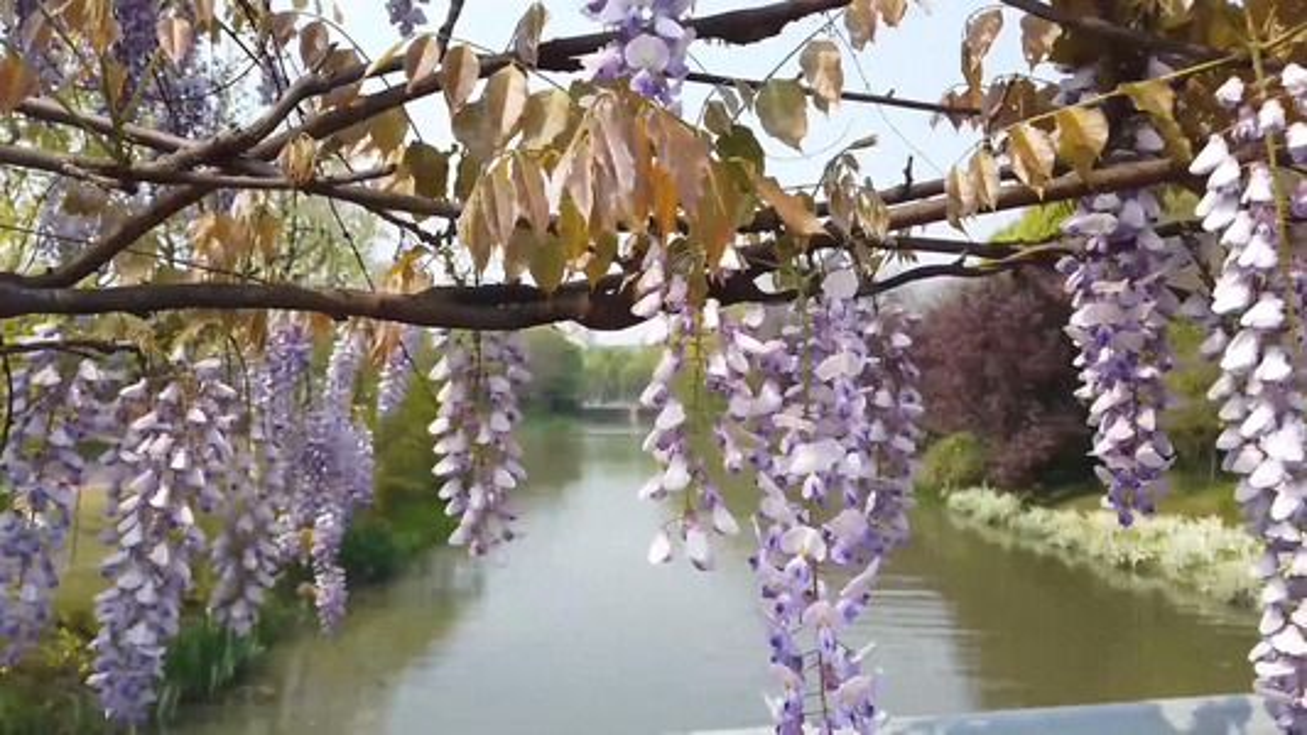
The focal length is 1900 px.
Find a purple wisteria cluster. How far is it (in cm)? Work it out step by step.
Pixel: (1126, 331)
Endpoints: (1126, 523), (1151, 67)
Apparent span = √((1151 − 1126)² + (523 − 67)²) = 457 px
Actual span ≈ 32.7 cm
Depth = focal length × actual span / apparent span = 1900 × 32.7 / 457 = 136.0 cm
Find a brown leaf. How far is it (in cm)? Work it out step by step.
Pixel: (506, 101)
Endpoints: (501, 143), (511, 67)
Apparent span = √((511 − 501)² + (143 − 67)²) = 77 px
Actual span ≈ 4.3 cm
Depth = focal length × actual span / apparent span = 1900 × 4.3 / 77 = 106.1 cm
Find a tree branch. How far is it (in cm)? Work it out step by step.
Pixel: (842, 96)
Endpoints: (687, 74), (979, 113)
Apparent span = √((979 − 687)² + (113 − 74)²) = 295 px
Actual span ≈ 20.4 cm
Depth = focal length × actual span / apparent span = 1900 × 20.4 / 295 = 131.4 cm
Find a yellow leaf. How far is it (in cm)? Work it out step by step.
Pixel: (680, 155)
Endpoints: (658, 109), (697, 204)
Apparent span = √((697 − 658)² + (204 − 109)²) = 103 px
Actual span ≈ 5.3 cm
Depth = focal length × actual span / apparent span = 1900 × 5.3 / 103 = 97.8 cm
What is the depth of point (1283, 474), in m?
1.21
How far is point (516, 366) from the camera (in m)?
1.52
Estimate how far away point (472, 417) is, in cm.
149.8
